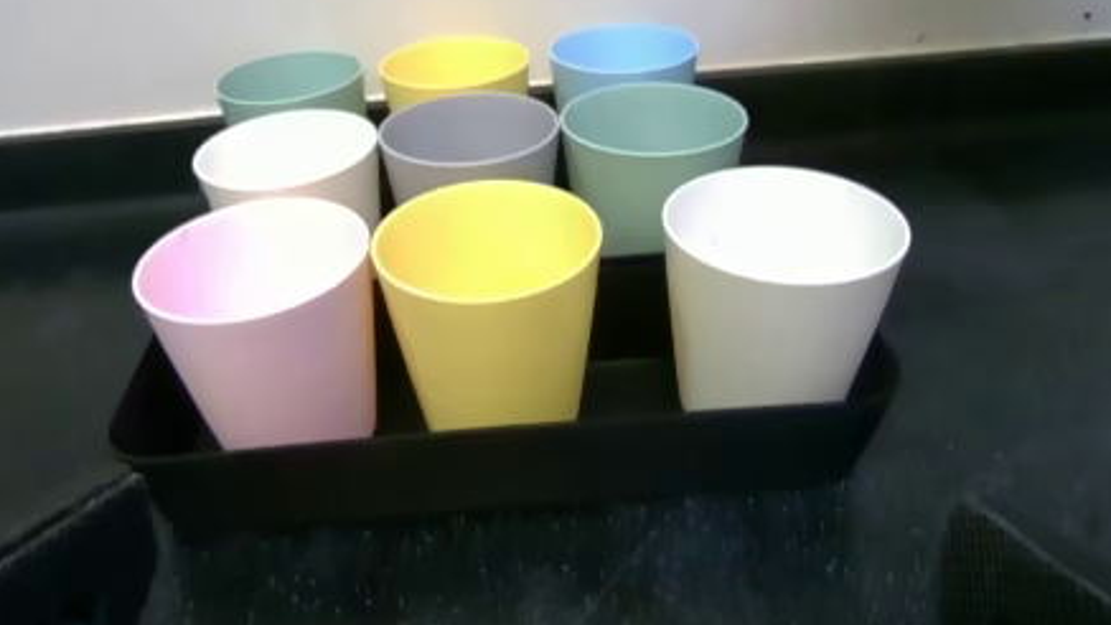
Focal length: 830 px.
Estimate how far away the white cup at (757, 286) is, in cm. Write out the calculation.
Physical span ≈ 7.4 cm
Opposite edges: (670, 293), (895, 276)
Span in pixels = √((895 − 670)² + (293 − 276)²) = 226 px
Distance from the camera = focal length × physical span / span in pixels = 830 × 7.4 / 226 = 27.2 cm
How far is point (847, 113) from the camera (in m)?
0.537
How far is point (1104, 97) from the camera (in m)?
0.547
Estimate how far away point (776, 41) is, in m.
0.518
